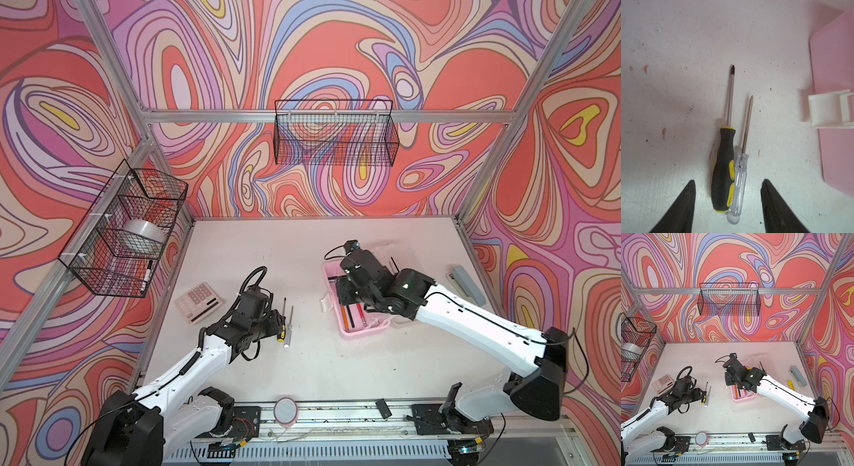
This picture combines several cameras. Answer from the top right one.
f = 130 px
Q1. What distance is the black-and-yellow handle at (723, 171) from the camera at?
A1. The black-and-yellow handle at (723, 171) sits 0.137 m from the camera.

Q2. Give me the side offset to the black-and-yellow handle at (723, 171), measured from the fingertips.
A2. To be in line with the black-and-yellow handle at (723, 171), the fingertips should slide 0.004 m to the left.

